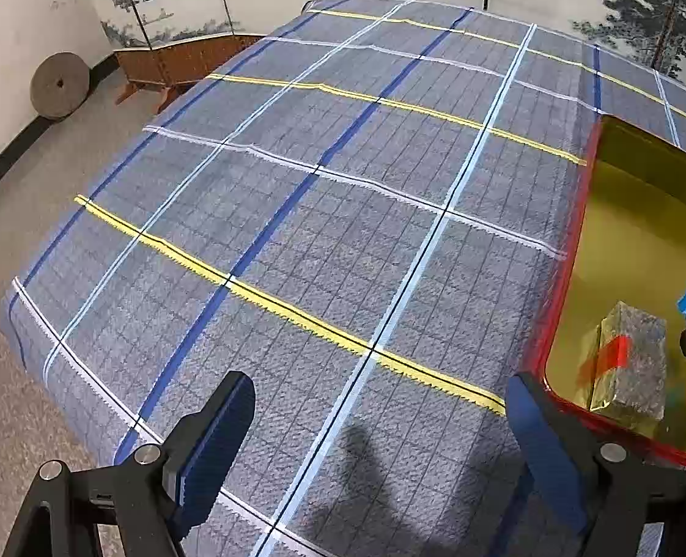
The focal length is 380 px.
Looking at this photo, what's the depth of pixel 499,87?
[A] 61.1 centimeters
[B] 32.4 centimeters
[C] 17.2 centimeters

[B] 32.4 centimeters

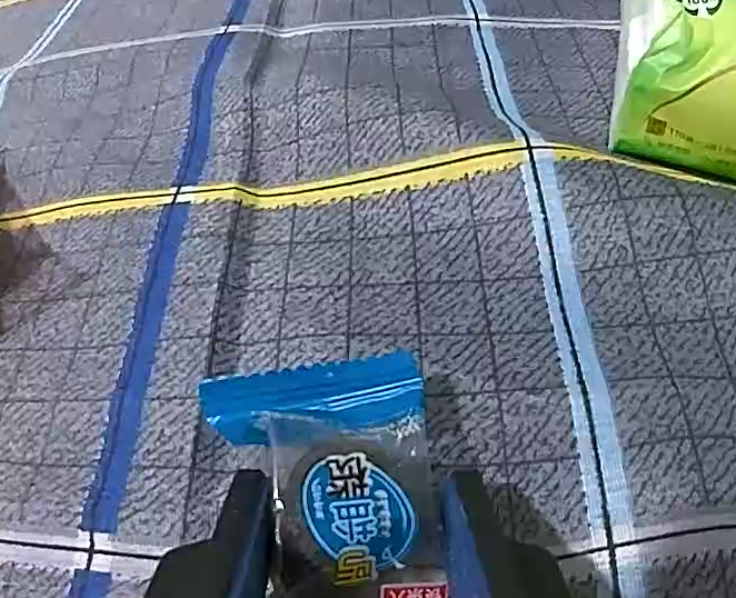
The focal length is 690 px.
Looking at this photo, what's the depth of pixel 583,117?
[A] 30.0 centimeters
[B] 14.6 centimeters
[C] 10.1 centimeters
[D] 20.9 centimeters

[D] 20.9 centimeters

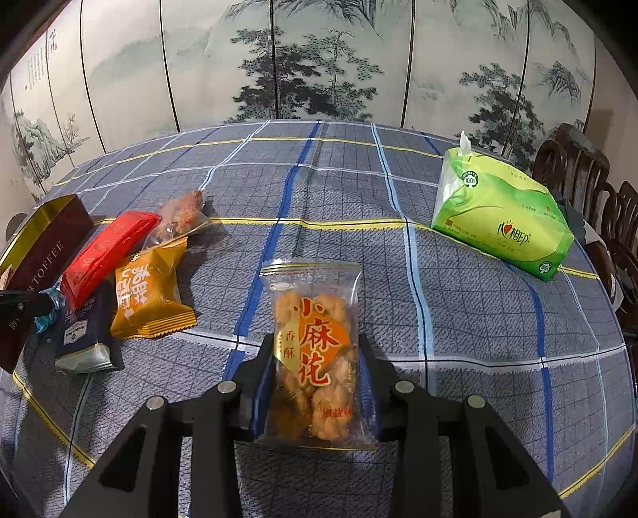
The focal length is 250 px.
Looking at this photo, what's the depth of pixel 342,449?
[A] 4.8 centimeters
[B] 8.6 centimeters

[B] 8.6 centimeters

